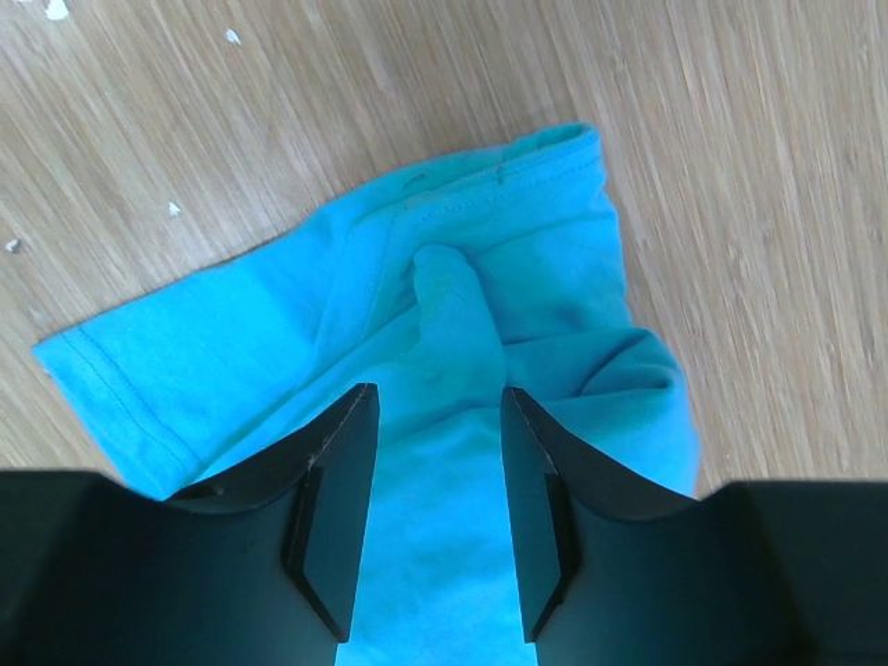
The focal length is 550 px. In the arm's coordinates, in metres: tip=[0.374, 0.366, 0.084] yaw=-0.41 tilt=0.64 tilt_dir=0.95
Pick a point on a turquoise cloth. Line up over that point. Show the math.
Turquoise cloth: at (464, 276)
Spot straight below the gripper: (427, 374)
Gap right in the image ≈ 0.014 m
Gap up in the image ≈ 0.027 m
Image right, in the arm's axes = (cos(yaw), sin(yaw)) = (cos(-0.41), sin(-0.41)) = (0.917, -0.399)
Image up, in the arm's axes = (-sin(yaw), cos(yaw)) = (0.399, 0.917)
Move = gap right × image right + gap up × image up = 0.014 × (0.917, -0.399) + 0.027 × (0.399, 0.917) = (0.024, 0.019) m
New position = tip + move = (0.374, 0.366) + (0.024, 0.019) = (0.398, 0.385) m
Length of the move = √(0.024² + 0.019²) = 0.031 m
Already lined up (within 0.02 m)? 0.031 ≥ 0.02, so no
